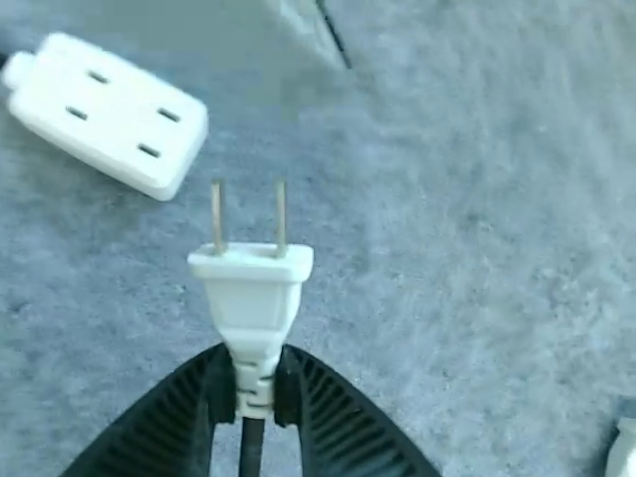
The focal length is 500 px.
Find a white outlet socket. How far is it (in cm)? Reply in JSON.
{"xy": [108, 109], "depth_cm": 14.0}
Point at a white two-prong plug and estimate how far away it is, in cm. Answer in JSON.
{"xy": [250, 282], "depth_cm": 11.0}
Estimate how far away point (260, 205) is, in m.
0.164
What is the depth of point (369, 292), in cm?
16.8
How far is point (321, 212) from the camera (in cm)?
16.7
